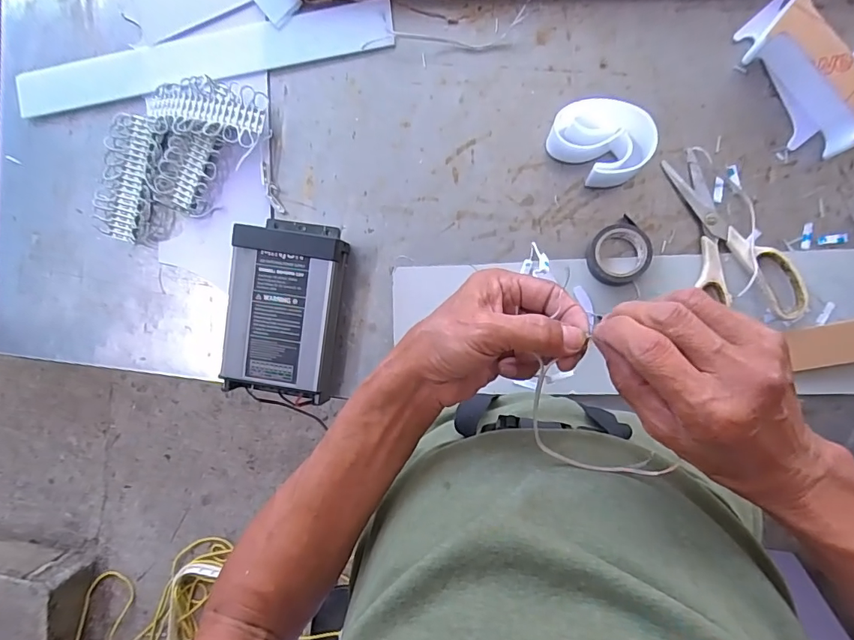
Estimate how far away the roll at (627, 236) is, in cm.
46.0
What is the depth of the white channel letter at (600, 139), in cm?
44.5
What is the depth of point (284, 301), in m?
0.47
